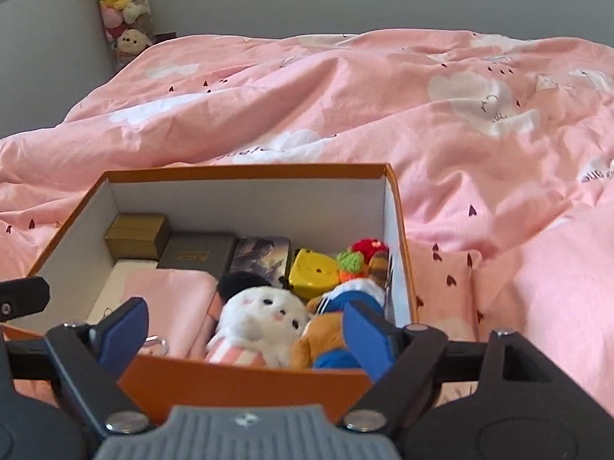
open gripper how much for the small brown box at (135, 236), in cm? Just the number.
4.9
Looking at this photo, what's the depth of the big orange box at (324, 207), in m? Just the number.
0.394
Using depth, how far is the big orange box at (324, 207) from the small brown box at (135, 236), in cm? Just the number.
19.5
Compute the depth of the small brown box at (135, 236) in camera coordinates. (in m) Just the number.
0.409
